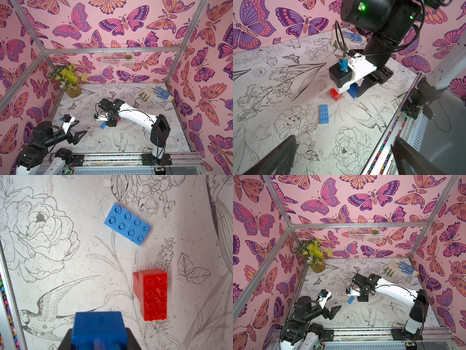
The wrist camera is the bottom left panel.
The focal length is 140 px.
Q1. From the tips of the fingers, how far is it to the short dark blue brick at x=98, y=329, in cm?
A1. 1.9 cm

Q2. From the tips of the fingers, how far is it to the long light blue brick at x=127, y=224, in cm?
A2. 14.8 cm

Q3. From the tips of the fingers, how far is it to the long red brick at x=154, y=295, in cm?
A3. 11.1 cm

